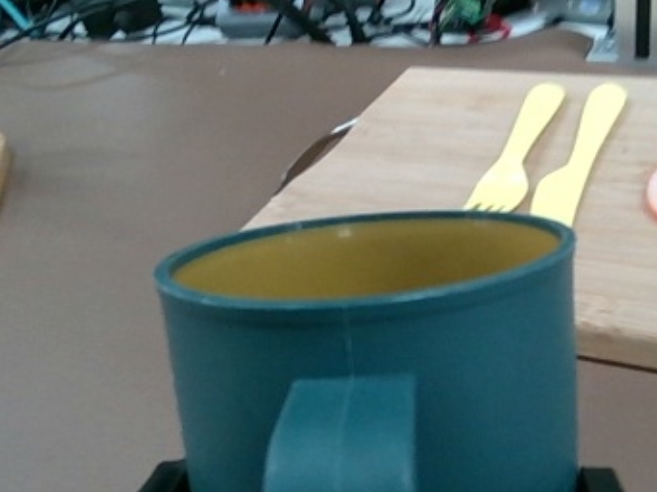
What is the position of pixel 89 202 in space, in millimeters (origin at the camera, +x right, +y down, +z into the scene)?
(-147, -27, 488)

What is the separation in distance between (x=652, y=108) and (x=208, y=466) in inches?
14.37

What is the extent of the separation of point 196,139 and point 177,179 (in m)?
0.057

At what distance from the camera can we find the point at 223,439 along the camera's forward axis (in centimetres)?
12.6

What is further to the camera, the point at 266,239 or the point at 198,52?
the point at 198,52

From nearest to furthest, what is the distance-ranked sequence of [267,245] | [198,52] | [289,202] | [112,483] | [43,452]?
[267,245] → [112,483] → [43,452] → [289,202] → [198,52]

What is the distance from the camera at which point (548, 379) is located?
123mm

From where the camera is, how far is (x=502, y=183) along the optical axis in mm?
361

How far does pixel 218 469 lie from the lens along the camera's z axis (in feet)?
0.423

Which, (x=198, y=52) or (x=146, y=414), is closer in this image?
(x=146, y=414)

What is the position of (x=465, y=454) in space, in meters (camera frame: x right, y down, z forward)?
(0.022, 0.033, 0.116)

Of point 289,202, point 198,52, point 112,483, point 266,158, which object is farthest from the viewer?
point 198,52

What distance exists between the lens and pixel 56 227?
18.47 inches

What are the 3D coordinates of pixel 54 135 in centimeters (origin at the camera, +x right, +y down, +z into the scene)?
(-20.5, -8.4, 59.5)

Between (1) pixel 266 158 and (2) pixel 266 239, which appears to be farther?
(1) pixel 266 158

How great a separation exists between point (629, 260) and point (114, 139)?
1.291ft

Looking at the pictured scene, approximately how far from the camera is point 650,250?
0.304 meters

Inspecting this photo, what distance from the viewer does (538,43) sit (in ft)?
1.773

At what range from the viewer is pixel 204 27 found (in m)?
0.789

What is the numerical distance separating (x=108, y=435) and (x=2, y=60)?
604 millimetres

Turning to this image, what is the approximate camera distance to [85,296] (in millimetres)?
399

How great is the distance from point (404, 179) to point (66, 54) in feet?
1.669

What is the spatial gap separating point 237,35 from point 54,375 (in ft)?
1.560
